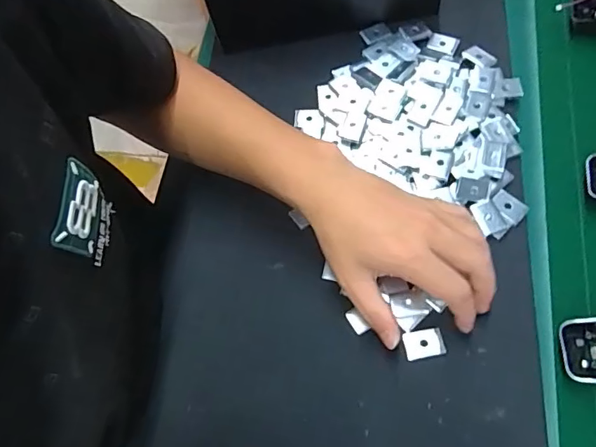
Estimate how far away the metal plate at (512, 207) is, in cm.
39.6
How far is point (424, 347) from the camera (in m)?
0.358
